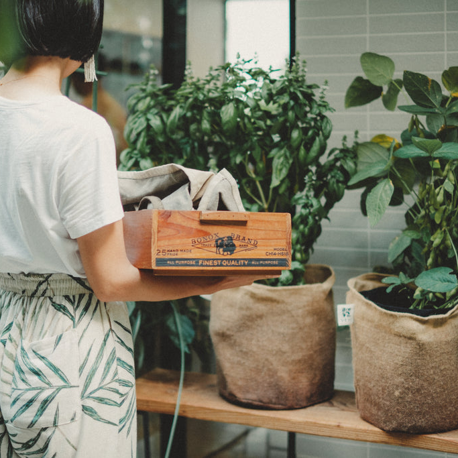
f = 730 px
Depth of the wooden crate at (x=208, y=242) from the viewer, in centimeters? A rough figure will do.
155
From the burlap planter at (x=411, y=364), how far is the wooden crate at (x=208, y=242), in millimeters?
822
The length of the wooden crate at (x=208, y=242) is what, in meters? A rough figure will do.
0.35
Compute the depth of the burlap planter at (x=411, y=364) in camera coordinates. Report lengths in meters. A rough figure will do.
2.03
